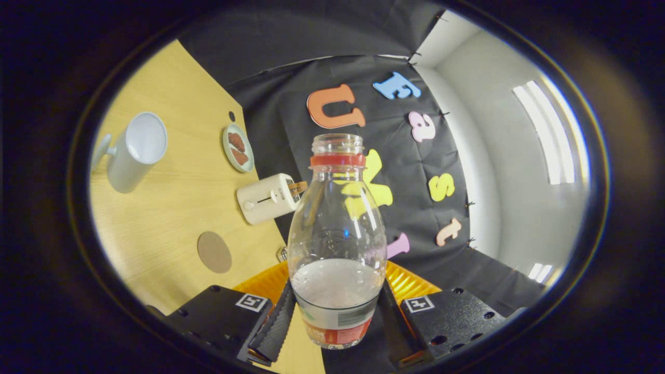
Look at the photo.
[request] From the camera, how far is the small plate seen at (x=238, y=147)? (Unit: centimeters) Reply in plain English.
[reply] I'd estimate 53.9 cm.
[request] Can you see whether the white toaster seen at (x=270, y=198) or the round brown coaster seen at (x=213, y=252) is farther from the camera? Reply in plain English.
[reply] Looks like the white toaster.
[request] How far is the spot at (x=472, y=189) to the round brown coaster seen at (x=213, y=252)? (Unit: centimeters) Reply in plain English.
[reply] It's about 170.0 cm.
[request] Depth comparison between the spot at (x=452, y=233) and the spot at (x=298, y=83): which is farther? Reply in plain English.
[reply] the spot at (x=452, y=233)
